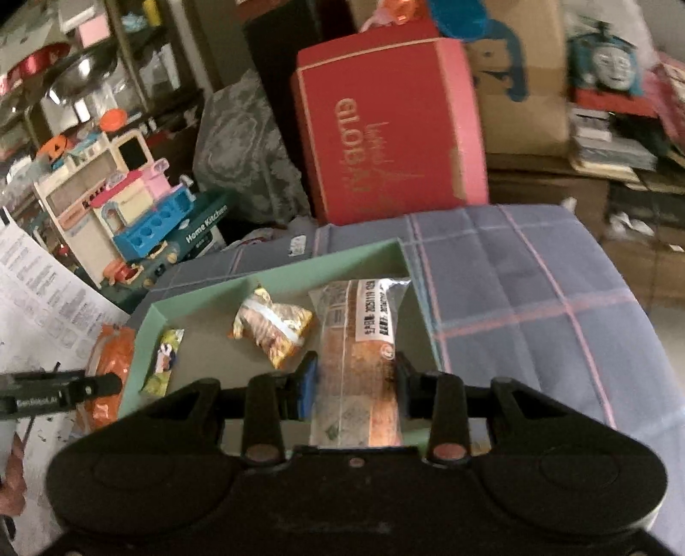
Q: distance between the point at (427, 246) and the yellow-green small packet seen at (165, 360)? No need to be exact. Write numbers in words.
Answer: Four hundred six millimetres
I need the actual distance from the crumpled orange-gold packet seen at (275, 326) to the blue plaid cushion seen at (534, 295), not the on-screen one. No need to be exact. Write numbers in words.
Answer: Three hundred two millimetres
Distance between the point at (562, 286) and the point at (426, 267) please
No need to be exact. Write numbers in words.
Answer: One hundred eighty-two millimetres
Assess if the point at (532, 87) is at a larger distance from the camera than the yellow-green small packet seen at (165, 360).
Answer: Yes
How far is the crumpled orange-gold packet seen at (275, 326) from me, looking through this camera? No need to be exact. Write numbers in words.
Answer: Three hundred forty-six millimetres
